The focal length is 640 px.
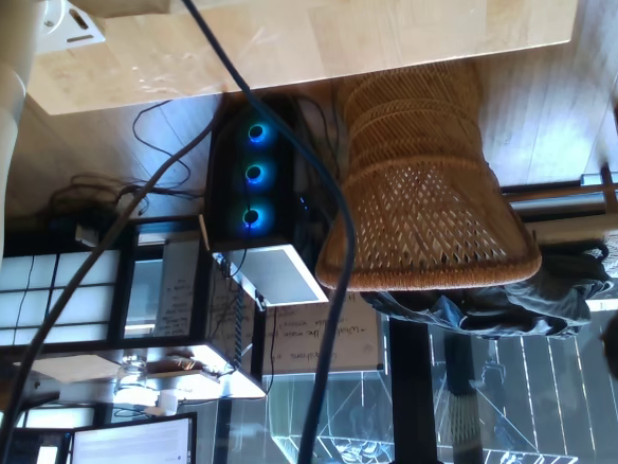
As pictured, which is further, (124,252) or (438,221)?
(124,252)

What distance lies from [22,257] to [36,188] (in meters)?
0.440

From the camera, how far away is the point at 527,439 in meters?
2.921

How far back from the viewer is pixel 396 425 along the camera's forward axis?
2614 mm

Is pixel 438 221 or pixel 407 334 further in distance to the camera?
pixel 407 334

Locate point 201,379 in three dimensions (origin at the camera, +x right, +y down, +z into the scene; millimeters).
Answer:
(-321, 441, 1925)

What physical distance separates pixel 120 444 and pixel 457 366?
1.497 m

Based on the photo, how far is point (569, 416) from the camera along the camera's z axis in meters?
2.948

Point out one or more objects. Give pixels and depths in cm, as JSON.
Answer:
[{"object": "wicker chair", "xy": [434, 195], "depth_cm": 150.1}]

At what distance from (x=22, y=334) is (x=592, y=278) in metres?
2.055

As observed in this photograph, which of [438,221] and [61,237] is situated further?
[61,237]

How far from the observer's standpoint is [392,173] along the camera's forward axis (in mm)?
1575

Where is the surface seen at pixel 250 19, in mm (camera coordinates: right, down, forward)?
(-58, -209, 643)

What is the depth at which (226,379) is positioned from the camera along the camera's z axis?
1976 mm

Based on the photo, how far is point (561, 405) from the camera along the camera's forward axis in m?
2.969

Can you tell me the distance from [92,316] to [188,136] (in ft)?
2.839

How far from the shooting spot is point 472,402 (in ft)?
9.160

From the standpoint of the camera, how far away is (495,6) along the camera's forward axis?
627 mm
